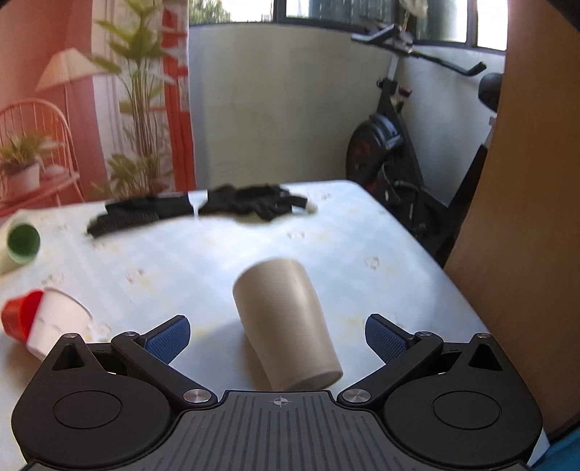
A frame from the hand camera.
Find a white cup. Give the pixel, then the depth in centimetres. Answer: column 57, row 328, 18.1 centimetres
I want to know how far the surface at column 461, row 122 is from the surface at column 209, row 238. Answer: Approx. 108.1 centimetres
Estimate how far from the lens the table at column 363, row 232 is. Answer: Approx. 39.9 centimetres
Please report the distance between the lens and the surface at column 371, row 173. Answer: Approx. 108.0 centimetres
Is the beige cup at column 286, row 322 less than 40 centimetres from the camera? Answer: Yes
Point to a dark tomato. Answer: Not in view
